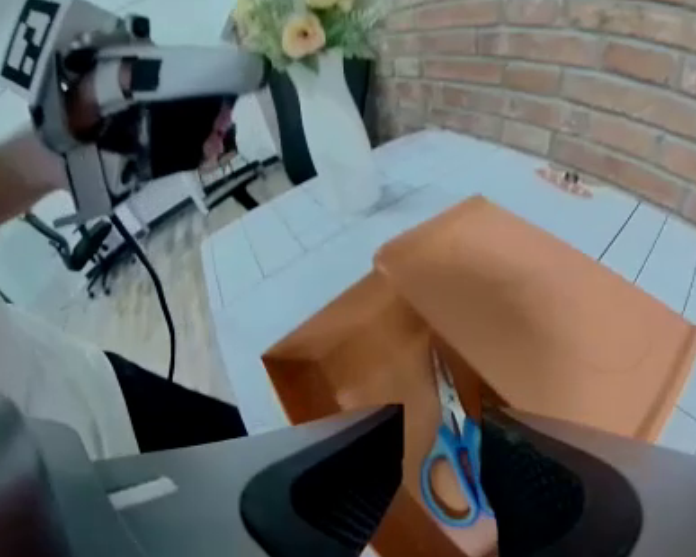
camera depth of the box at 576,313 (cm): 14.3
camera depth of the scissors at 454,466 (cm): 16.5
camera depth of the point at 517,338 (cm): 15.4
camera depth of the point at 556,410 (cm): 11.6
